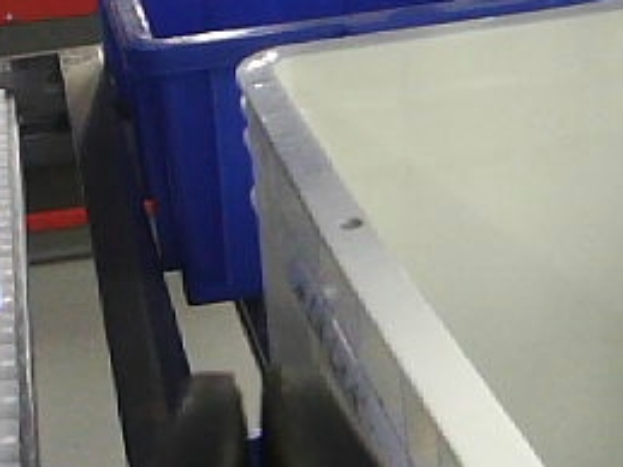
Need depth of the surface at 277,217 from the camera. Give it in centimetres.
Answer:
It's 39.0 cm away.
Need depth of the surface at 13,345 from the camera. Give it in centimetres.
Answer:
It's 68.6 cm away.
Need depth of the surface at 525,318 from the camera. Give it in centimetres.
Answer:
It's 49.9 cm away.
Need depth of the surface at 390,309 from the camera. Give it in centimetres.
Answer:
It's 27.5 cm away.
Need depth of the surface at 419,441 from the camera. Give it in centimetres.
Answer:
It's 25.6 cm away.
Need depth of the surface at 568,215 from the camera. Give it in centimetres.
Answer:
It's 48.4 cm away.
